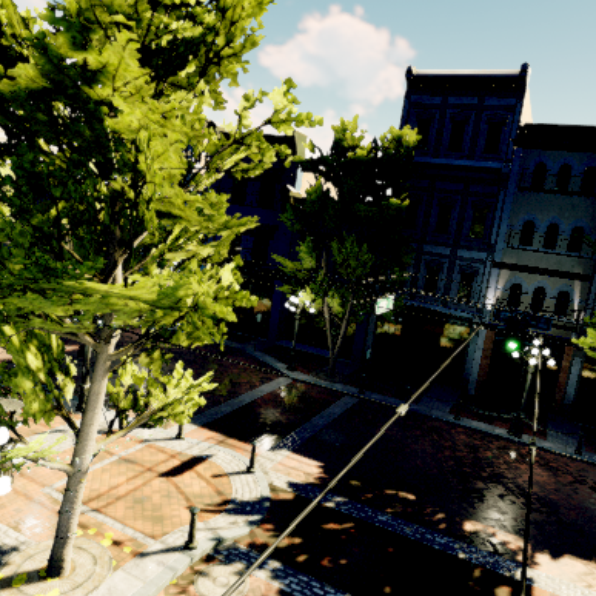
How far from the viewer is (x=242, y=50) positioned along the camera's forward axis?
640cm

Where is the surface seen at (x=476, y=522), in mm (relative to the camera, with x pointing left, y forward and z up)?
(-4584, 12306, -5738)

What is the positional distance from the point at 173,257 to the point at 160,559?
19.2 ft

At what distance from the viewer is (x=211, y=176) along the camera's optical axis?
8.15 m

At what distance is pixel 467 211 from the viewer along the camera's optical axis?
897 inches

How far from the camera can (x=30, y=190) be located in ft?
19.6

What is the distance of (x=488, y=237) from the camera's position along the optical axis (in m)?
22.2

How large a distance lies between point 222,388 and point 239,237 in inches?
435

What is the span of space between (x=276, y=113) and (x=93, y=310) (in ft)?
12.4

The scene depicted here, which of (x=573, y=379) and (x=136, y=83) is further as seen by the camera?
(x=573, y=379)

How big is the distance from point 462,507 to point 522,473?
367cm

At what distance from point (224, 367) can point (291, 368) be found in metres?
3.06

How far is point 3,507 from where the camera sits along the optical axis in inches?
421

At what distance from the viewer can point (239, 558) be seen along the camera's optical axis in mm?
10058

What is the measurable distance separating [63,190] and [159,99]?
1703mm

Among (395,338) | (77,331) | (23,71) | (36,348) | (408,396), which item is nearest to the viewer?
(23,71)

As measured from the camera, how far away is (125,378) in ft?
32.7

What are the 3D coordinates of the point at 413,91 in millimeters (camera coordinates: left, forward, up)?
(-5470, 23028, 9676)

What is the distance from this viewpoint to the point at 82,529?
10265 millimetres

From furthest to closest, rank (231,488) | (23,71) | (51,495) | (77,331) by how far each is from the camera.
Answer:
(231,488)
(51,495)
(77,331)
(23,71)

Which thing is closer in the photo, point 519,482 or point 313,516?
point 313,516

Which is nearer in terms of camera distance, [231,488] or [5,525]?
[5,525]

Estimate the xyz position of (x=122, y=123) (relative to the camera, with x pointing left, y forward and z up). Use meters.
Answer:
(1.87, 5.42, 1.87)
